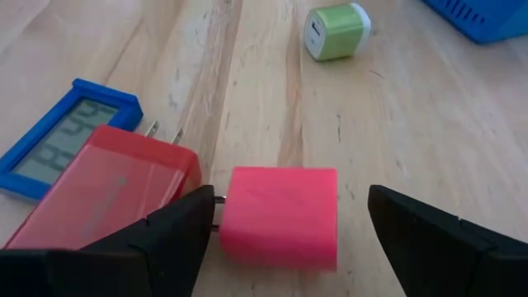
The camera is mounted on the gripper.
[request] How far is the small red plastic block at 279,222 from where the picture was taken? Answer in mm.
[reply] 89 mm
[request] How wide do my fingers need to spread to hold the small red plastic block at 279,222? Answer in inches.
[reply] 1.5 in
